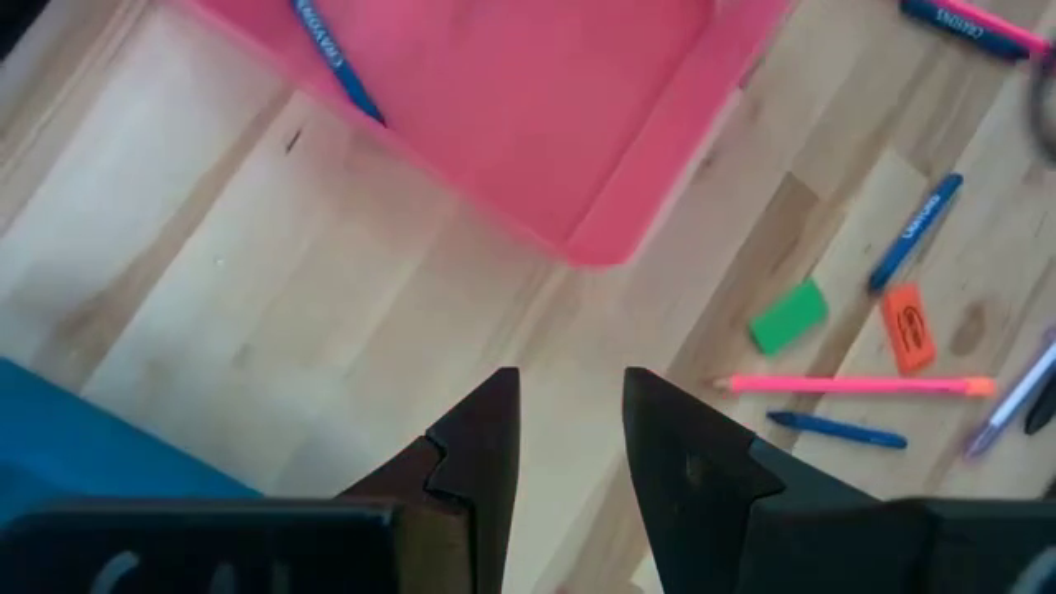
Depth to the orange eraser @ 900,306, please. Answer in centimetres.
29.5 centimetres
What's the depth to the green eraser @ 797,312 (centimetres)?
28.7 centimetres
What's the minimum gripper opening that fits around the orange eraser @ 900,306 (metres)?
0.023 metres
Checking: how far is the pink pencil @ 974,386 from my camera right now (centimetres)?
30.4 centimetres
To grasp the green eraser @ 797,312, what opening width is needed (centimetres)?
2.3 centimetres
